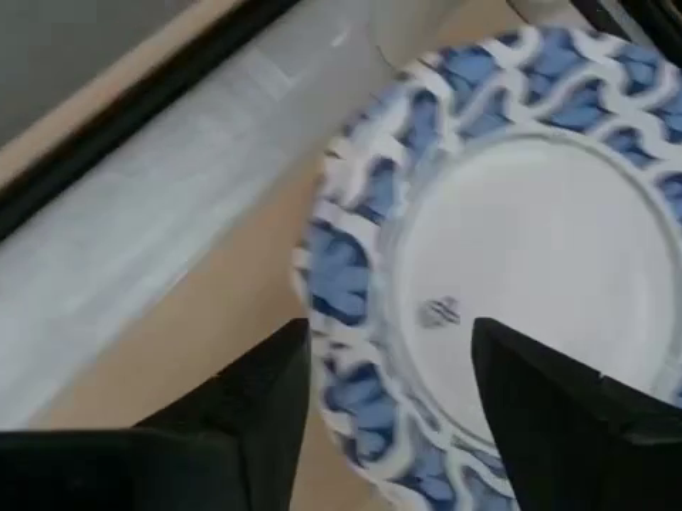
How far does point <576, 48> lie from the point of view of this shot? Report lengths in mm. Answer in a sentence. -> The distance between the lens and point <576, 48> is 162 mm.
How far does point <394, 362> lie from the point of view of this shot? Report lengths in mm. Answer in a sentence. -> The distance between the lens and point <394, 362> is 147 mm.
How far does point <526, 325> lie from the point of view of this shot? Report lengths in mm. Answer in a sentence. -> The distance between the lens and point <526, 325> is 187 mm.
